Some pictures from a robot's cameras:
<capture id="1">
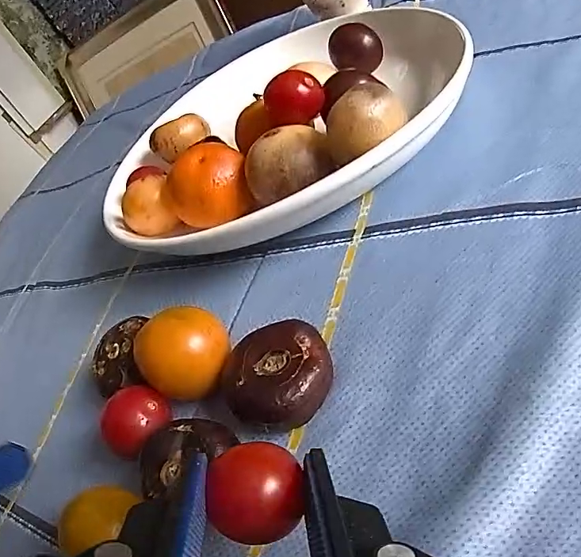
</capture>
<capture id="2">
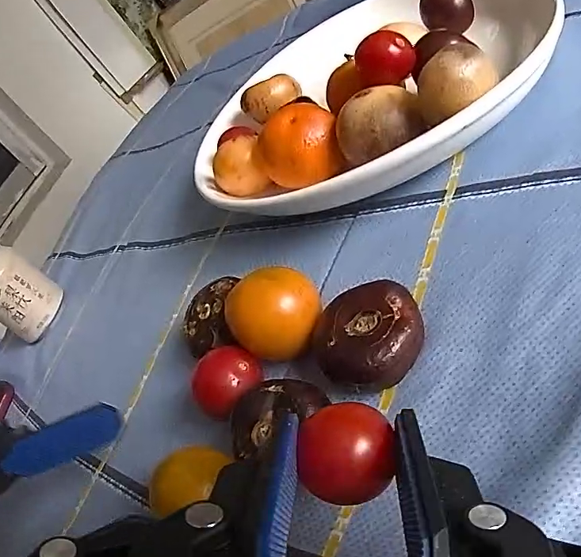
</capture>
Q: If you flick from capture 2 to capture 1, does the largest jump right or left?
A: left
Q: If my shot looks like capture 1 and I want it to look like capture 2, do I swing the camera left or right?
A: left
